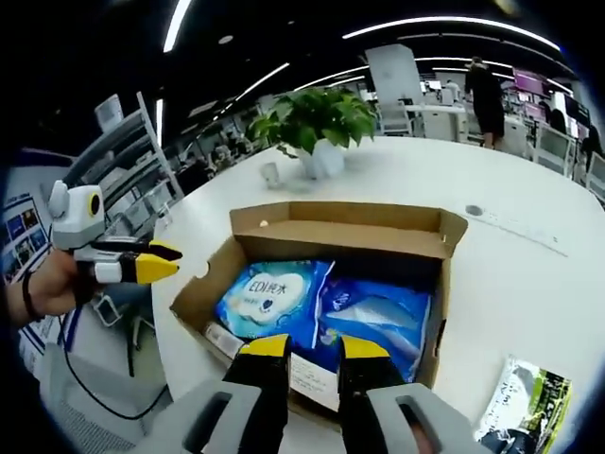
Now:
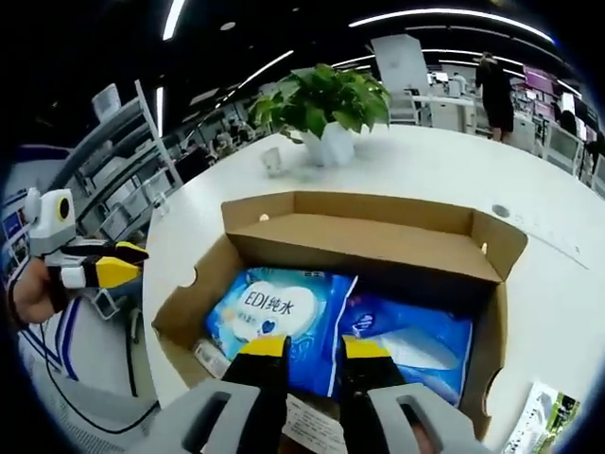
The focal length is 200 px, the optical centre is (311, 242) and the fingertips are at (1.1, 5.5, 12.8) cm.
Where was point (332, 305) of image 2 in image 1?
[315, 282]
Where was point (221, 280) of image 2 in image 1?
[228, 274]
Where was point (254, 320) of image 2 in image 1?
[257, 301]
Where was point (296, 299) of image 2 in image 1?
[289, 282]
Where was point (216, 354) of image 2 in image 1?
[224, 332]
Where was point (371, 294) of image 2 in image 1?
[350, 277]
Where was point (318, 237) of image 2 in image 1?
[306, 235]
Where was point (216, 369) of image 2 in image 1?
[224, 344]
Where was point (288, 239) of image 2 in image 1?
[285, 237]
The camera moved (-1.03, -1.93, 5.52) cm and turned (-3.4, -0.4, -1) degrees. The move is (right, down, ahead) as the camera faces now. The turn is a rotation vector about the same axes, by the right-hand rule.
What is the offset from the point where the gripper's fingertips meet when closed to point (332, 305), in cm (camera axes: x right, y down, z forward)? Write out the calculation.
In image 1: (315, 282)
Lens distortion: small
Corrected for the turn = (315, 282) rotated by (3.4, 0.4, 1) degrees = (316, 270)
Disparity in y = 270 - 305 = -35 px
Pixels from centre = 270 - 242 = 28 px
Depth = (focal length * move down - pixels from centre * move ahead) / disparity = (200 * (-1.93) - 28 * 5.52) / (-35) = (-386 - 154.56) / (-35) = -540.56 / (-35) = 15.4 cm
Right of the camera: about 1.7 cm
Down from the camera: about 5.1 cm
From the fingertips = (right, down, depth) - fingertips = (1.7, 5.1, 15.4) - (1.1, 5.5, 12.8) = (0.6, -0.4, 2.6) cm
Between the fingers? no
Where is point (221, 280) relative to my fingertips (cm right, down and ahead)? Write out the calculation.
In image 1: (228, 274)
Lens distortion: small
Corrected for the turn = (228, 274) rotated by (3.4, 0.4, 1) degrees = (230, 260)
Disparity in y = 260 - 280 = -20 px
Pixels from centre = 260 - 242 = 18 px
Depth = (focal length * move down - pixels from centre * move ahead) / disparity = (200 * (-1.93) - 18 * 5.52) / (-20) = (-386 - 99.36) / (-20) = -485.36 / (-20) = 24.3 cm
Right of the camera: about -11.9 cm
Down from the camera: about 5.0 cm
From the fingertips = (right, down, depth) - fingertips = (-11.9, 5.0, 24.3) - (1.1, 5.5, 12.8) = (-13.0, -0.5, 11.5) cm
Between the fingers? no
